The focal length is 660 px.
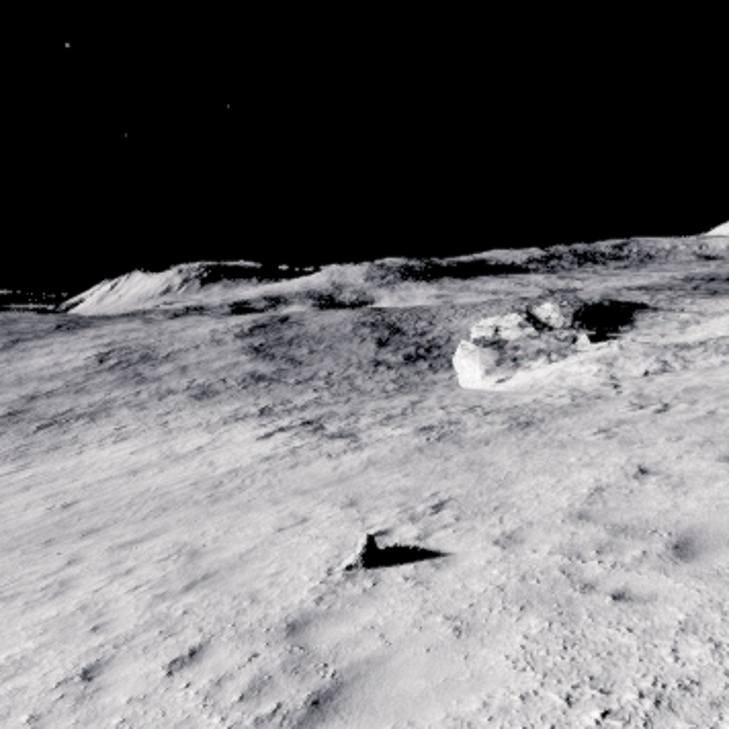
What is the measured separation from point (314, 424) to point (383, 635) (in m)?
23.9

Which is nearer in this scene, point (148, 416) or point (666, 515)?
point (666, 515)

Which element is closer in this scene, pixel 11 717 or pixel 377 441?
pixel 11 717

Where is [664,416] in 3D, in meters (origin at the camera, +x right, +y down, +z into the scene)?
(6.40, 1.13, 15.76)

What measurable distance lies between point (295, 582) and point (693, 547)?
14.3 ft

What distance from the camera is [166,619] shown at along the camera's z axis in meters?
7.82

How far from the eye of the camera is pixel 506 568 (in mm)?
7619

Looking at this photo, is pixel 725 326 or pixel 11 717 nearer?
pixel 11 717

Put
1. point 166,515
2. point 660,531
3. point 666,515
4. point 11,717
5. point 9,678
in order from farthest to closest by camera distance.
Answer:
point 166,515, point 666,515, point 660,531, point 9,678, point 11,717

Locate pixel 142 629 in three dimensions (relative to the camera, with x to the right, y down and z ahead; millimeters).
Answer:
(-2667, 3148, 7603)

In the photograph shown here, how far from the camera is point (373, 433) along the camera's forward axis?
23.4 meters

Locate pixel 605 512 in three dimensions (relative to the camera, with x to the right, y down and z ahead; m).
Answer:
(2.95, 1.88, 9.05)

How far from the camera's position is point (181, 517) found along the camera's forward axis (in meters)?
13.9

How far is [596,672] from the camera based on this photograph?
5116mm

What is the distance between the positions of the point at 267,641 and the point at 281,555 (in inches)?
118

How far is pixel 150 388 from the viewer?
5849cm

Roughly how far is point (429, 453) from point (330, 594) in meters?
9.02

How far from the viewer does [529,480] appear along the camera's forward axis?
11729mm

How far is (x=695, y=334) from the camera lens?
42344 mm

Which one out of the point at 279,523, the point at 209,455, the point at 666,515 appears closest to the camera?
the point at 666,515

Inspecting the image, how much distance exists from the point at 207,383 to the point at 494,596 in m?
53.6

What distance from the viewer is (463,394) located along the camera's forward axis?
38.5 meters

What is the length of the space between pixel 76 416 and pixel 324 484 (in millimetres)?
39673
